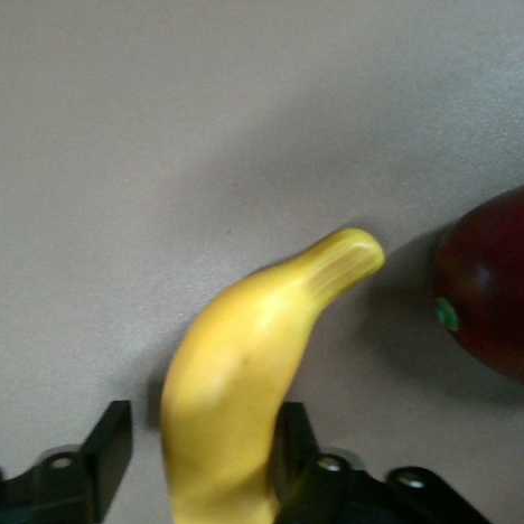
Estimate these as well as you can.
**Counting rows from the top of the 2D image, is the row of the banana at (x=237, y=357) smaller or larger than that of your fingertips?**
smaller

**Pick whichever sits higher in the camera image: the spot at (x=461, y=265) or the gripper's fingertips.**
the spot at (x=461, y=265)

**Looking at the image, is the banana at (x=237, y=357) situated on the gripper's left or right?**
right

